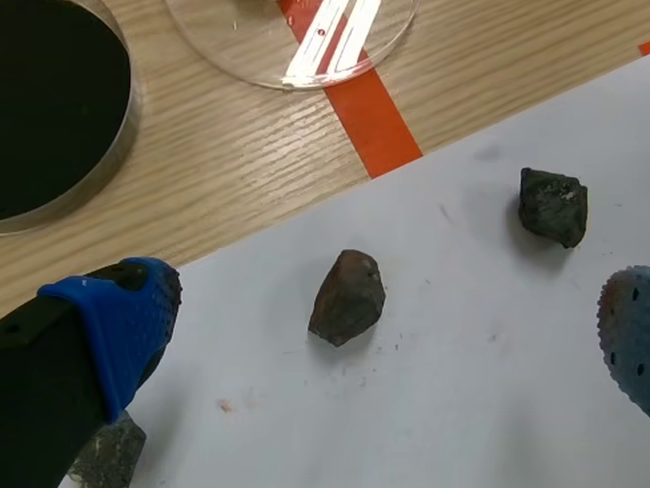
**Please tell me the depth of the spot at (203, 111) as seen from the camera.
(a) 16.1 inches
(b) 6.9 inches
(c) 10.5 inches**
b

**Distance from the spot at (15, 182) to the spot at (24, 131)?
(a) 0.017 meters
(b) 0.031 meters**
a

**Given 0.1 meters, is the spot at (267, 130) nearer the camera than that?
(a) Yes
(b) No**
b

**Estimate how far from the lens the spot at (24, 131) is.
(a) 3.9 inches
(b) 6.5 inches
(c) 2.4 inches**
b

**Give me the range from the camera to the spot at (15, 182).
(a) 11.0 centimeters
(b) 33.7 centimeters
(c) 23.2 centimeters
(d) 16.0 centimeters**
d

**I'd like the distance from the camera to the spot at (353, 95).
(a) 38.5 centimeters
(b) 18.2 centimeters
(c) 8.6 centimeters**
b

